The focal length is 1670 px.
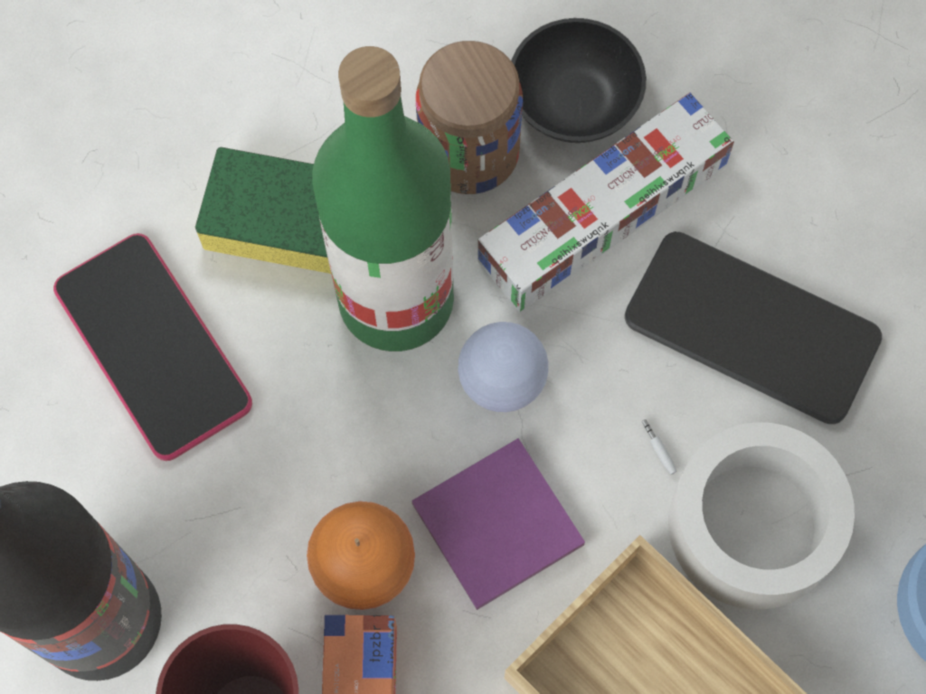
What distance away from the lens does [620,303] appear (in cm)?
108.9

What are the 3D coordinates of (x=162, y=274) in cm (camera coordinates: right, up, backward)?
(-19.6, 4.7, -108.9)

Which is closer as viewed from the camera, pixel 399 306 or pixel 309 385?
pixel 399 306

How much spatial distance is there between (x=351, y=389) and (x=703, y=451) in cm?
22.9

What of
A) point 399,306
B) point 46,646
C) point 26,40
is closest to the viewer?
point 46,646

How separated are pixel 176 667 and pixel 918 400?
493 millimetres

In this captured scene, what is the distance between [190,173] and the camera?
1.122m

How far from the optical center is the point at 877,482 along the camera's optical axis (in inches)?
41.27

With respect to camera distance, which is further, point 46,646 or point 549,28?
point 549,28

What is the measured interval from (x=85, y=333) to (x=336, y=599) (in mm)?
247

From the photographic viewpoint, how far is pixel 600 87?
1137 mm

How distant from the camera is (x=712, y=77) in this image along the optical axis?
1.144 meters

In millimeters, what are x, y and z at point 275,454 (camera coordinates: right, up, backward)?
(-119, -68, -1056)

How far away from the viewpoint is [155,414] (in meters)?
1.057

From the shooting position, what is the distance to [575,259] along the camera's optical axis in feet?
3.510

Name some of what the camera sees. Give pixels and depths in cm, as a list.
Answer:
- phone [153,346]: 107.2 cm
- bottle [385,211]: 88.9 cm

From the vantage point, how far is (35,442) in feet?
3.477

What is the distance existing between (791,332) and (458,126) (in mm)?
253
